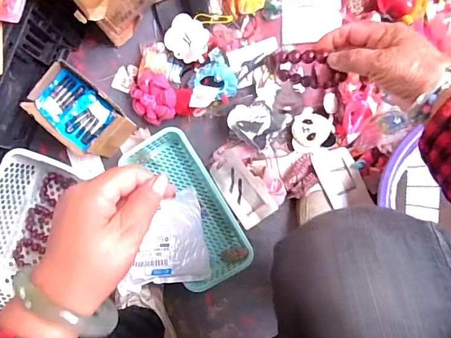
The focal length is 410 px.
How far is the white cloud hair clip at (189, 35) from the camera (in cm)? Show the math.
Edges: (167, 29), (207, 51)
True size: about 7.7 cm
Size in the image = sqrt((207 - 167)^2 + (51 - 29)^2) = 46 px
Depth = focal length * true size / size in the image = 410 * 7.7 / 46 = 68.6 cm
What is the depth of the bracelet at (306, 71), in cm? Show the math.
Edges: (268, 66), (345, 75)
True size: about 8.7 cm
Size in the image = sqrt((345 - 268)^2 + (75 - 66)^2) = 78 px
Depth = focal length * true size / size in the image = 410 * 8.7 / 78 = 45.7 cm
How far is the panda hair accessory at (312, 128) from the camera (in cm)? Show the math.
Edges: (290, 130), (334, 130)
True size: about 7.3 cm
Size in the image = 334 - 290 = 44 px
Depth = focal length * true size / size in the image = 410 * 7.3 / 44 = 68.0 cm
